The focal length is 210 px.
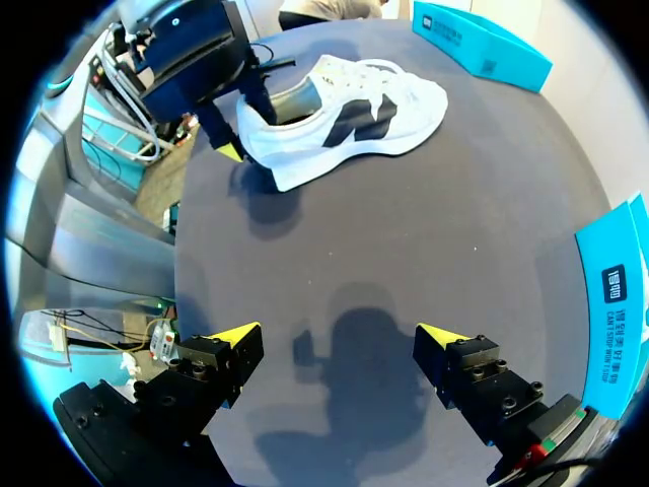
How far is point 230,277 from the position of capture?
0.237 metres

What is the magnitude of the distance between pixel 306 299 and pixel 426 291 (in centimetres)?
12.7

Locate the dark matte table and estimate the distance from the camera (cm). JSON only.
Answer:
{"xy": [406, 233], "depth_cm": 22.6}

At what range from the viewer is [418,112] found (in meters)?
0.220

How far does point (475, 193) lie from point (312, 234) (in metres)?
0.213

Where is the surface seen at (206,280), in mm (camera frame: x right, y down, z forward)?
(-175, 41, 241)

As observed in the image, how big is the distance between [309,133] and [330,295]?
0.554 ft

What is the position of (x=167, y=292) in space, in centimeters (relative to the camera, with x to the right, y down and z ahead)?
(-54.0, 13.5, 50.4)

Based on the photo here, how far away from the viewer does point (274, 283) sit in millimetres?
229

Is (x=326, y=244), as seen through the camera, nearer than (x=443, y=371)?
No

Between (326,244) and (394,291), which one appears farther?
(326,244)

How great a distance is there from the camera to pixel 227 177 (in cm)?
28.0

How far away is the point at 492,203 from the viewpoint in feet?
0.728

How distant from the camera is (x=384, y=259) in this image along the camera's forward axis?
22.2 centimetres

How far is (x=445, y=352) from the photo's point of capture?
7.1cm

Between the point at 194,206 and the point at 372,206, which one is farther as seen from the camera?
the point at 194,206

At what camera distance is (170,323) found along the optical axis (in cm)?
67.8

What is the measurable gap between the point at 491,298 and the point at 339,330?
0.177m
